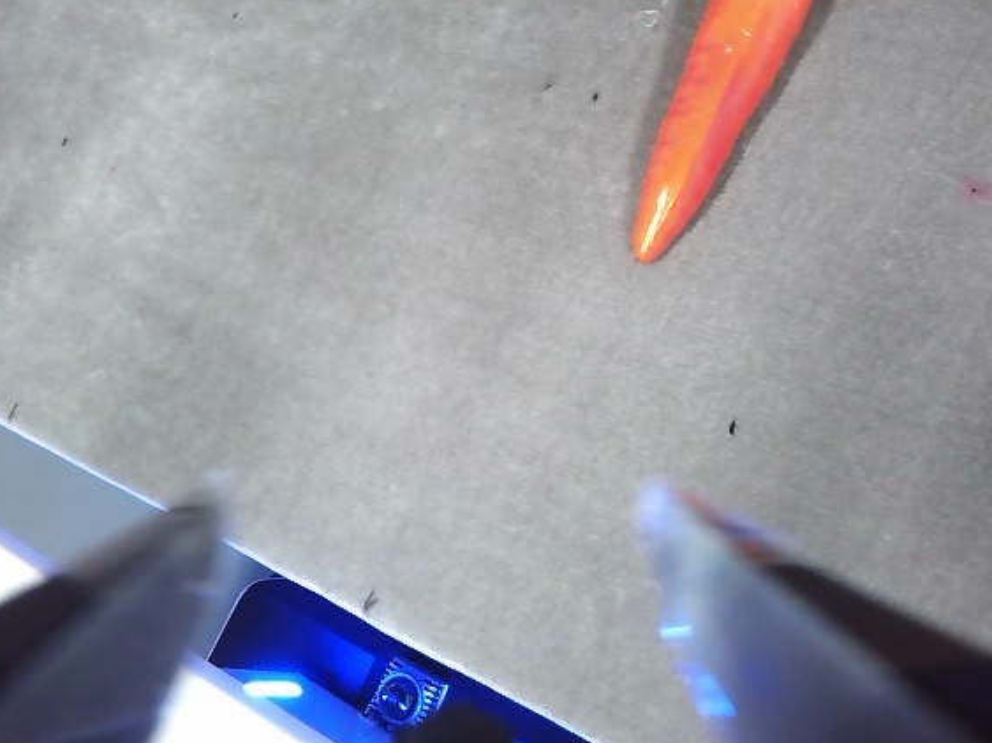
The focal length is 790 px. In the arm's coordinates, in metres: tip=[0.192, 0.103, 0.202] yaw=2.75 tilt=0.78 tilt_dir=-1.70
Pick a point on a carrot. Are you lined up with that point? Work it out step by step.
Carrot: pixel (758, 6)
Where the gripper would land if lowered vertically: (561, 593)
Error right in the picture: about 0.095 m
Error up in the picture: about 0.223 m
Picture right, in the arm's axes = (cos(yaw), sin(yaw)) = (cos(2.75), sin(2.75)) = (-0.924, 0.382)
Picture up, in the arm's axes = (-sin(yaw), cos(yaw)) = (-0.382, -0.924)
Move = error right * picture right + error up * picture up = 0.095 * (-0.924, 0.382) + 0.223 * (-0.382, -0.924) = (-0.173, -0.170) m
New position = tip + move = (0.192, 0.103) + (-0.173, -0.170) = (0.019, -0.067) m
Distance to move = sqrt((-0.173)^2 + (-0.170)^2) = 0.243 m
Lined up (within 0.02 m)? 0.243 >= 0.02, so no
